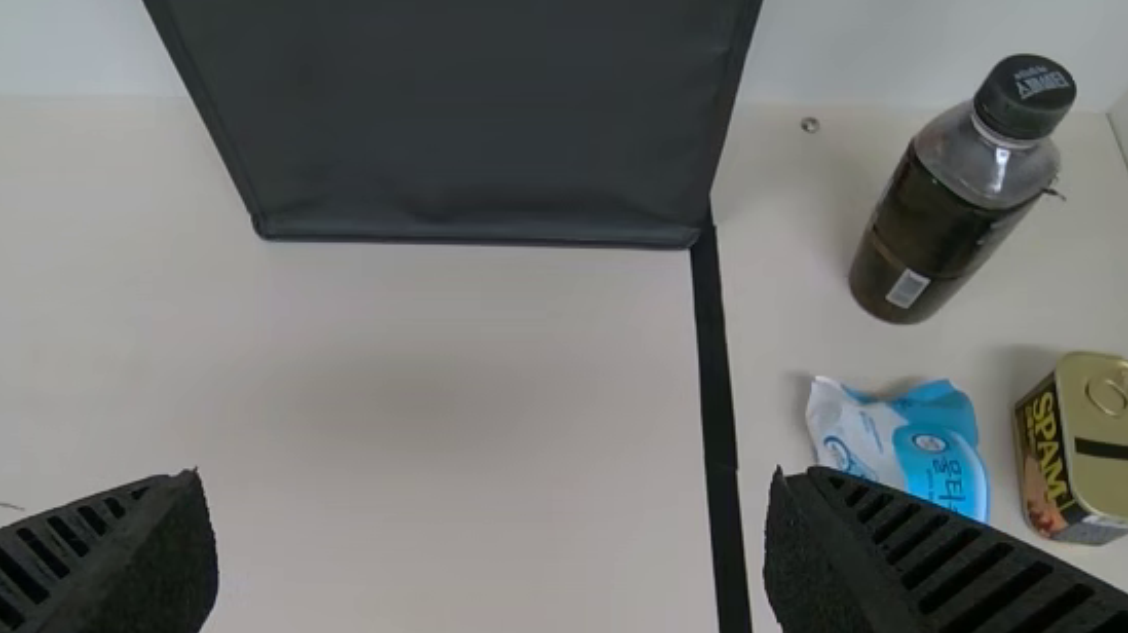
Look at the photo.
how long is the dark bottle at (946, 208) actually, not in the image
16.8 cm
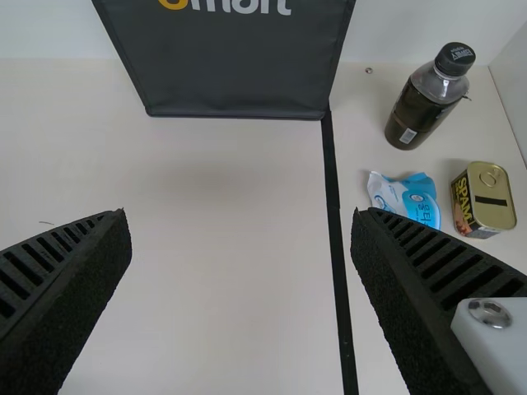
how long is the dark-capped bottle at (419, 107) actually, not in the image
16.7 cm
